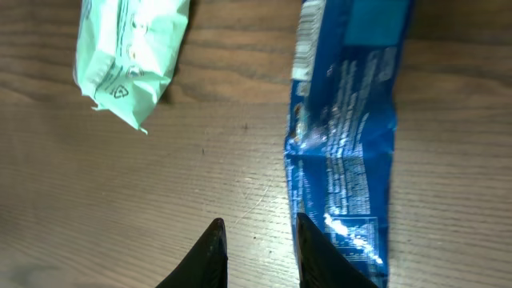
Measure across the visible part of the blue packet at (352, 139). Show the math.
Actual size ≈ 5.5 cm
Edges: (287, 134), (394, 143)
Apparent size = √((394 - 287)² + (143 - 134)²) = 107 px
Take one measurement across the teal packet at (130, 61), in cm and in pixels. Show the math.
Actual size ≈ 6.3 cm
Edges: (76, 55), (174, 66)
Apparent size = √((174 - 76)² + (66 - 55)²) = 99 px
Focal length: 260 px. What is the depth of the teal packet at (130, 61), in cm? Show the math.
Distance = focal length × actual size / apparent size = 260 × 6.3 / 99 = 16.5 cm
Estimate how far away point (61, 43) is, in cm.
21.5
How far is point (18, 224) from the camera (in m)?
0.294
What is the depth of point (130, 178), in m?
0.218
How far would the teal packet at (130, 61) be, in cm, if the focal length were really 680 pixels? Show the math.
Distance = focal length × actual size / apparent size = 680 × 6.3 / 99 = 43.3 cm
